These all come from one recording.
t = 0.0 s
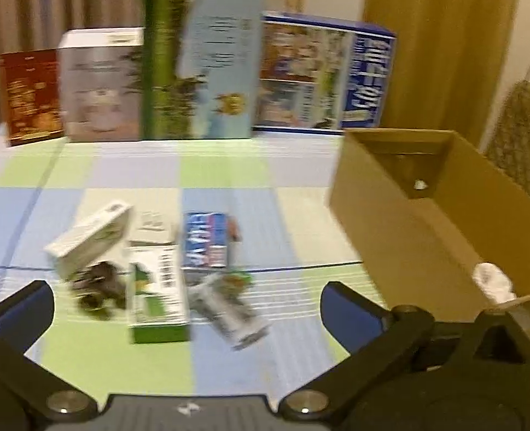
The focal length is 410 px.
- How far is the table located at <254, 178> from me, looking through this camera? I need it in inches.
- Somewhere near 25.5in.
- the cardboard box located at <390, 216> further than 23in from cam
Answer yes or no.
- No.
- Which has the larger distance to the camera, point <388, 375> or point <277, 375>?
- Point <277, 375> sits farther back.
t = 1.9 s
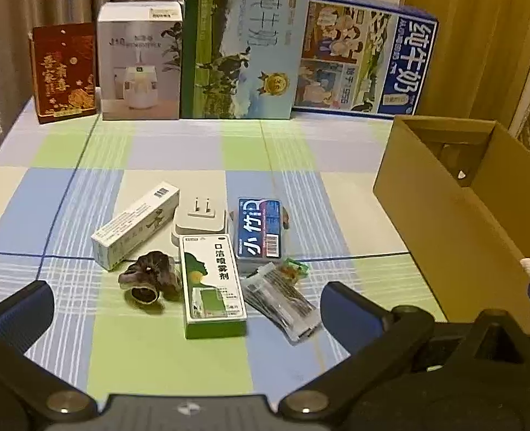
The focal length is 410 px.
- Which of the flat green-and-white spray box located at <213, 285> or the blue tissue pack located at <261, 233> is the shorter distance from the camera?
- The flat green-and-white spray box is nearer the lens.
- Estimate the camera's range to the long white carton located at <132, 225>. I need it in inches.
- Estimated at 16.4in.
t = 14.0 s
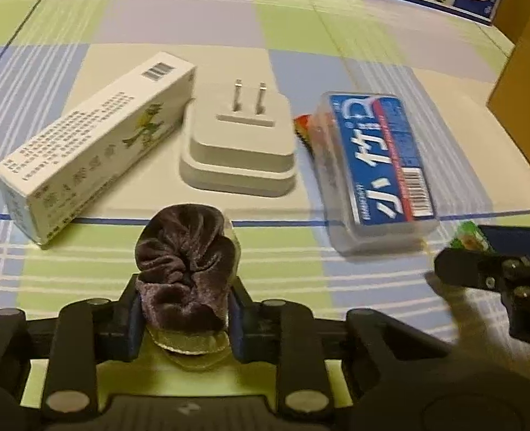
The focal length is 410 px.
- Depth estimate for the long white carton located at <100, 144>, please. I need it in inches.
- 6.8in from the camera.
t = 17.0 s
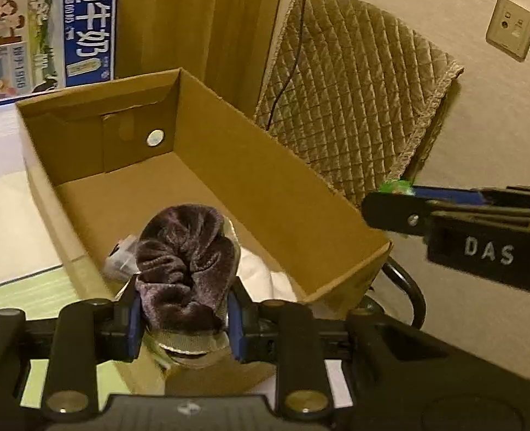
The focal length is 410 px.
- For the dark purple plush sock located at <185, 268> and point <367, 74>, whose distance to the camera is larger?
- My answer is point <367, 74>.
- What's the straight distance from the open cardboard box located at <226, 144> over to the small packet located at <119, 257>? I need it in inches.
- Close to 6.9in.
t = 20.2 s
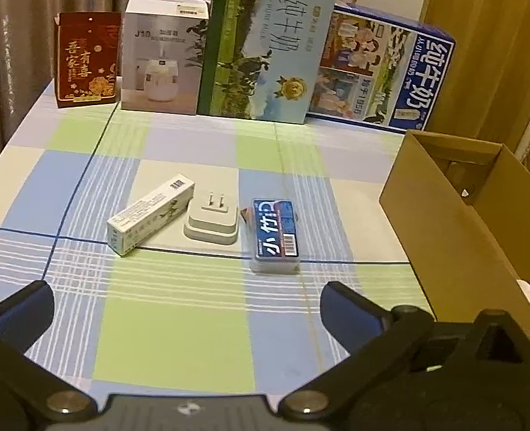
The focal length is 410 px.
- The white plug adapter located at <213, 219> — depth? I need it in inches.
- The white plug adapter located at <213, 219> sits about 18.4in away.
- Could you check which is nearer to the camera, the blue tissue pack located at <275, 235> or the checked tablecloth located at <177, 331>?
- The checked tablecloth, by the look of it.
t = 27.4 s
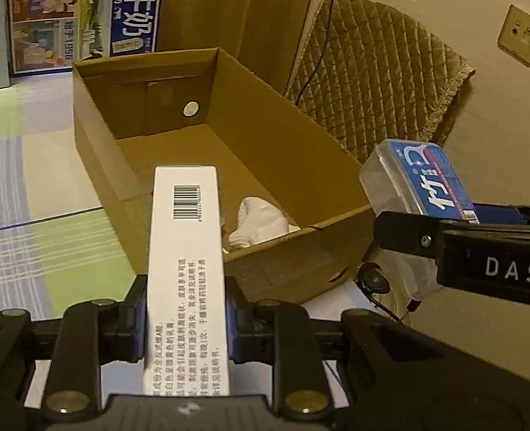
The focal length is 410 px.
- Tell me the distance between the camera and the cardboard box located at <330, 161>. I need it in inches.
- About 16.8in.
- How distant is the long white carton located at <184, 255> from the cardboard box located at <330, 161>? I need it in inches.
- Roughly 12.4in.
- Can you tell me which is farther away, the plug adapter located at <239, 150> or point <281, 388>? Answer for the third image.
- That's the plug adapter located at <239, 150>.
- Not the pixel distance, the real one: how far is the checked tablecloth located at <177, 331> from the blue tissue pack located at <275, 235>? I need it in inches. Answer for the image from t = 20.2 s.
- Straight line: 6.1in.
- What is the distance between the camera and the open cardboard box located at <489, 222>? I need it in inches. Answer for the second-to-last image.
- The open cardboard box located at <489, 222> sits about 24.6in away.
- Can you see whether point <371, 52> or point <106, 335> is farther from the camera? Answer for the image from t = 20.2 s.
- That's point <371, 52>.
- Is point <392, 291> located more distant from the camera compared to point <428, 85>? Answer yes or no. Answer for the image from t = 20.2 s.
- No.
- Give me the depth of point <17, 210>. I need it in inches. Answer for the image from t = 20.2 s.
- Somewhere near 17.0in.
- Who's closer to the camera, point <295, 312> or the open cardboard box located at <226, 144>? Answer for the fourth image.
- The nearer one is point <295, 312>.
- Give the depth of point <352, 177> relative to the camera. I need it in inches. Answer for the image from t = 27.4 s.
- That's 16.1in.
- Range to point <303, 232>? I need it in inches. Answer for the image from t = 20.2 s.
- Roughly 20.9in from the viewpoint.
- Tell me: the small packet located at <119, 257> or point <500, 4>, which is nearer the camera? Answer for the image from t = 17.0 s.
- Pretty sure it's the small packet located at <119, 257>.
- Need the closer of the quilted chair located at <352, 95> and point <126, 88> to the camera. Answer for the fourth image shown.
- Point <126, 88> is closer to the camera.
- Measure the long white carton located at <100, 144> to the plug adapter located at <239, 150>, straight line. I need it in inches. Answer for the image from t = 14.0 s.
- It comes to 2.6in.
